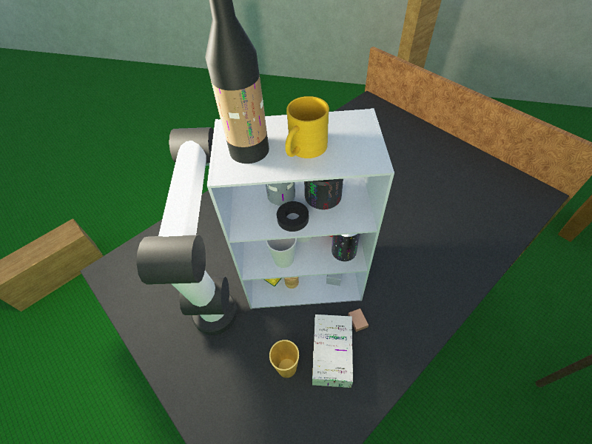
At what distance from the camera does the mug at (305, 131) appear?
=> 60.4 cm
How far is the cup at (282, 256) away from the mug at (305, 131)?
=> 34.9 cm
Let me know the depth of point (58, 311).
=> 185.6 cm
What's the distance to the cup at (282, 256) from the camera position?
=> 85.4 cm
